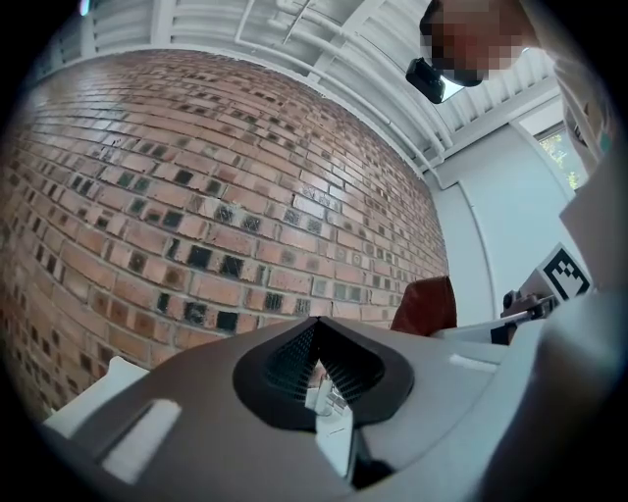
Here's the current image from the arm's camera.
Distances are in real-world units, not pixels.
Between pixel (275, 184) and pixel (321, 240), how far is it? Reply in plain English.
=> Roughly 22.5 cm in a straight line.
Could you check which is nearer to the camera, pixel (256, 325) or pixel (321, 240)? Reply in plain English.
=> Going with pixel (256, 325).
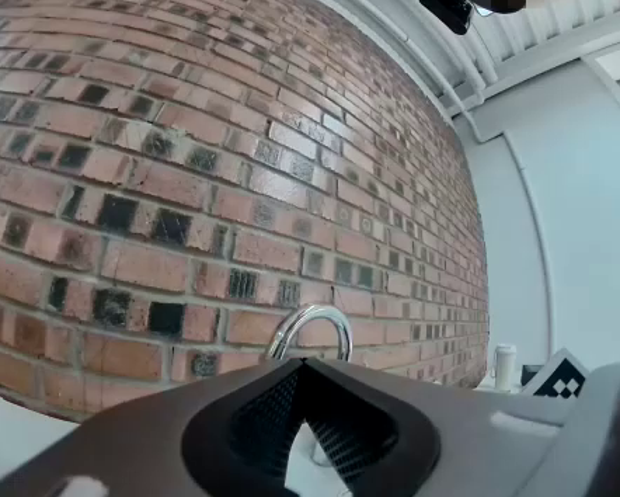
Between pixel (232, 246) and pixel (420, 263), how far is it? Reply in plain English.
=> Roughly 55.4 cm in a straight line.
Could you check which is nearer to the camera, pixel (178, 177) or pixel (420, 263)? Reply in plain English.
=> Going with pixel (178, 177).
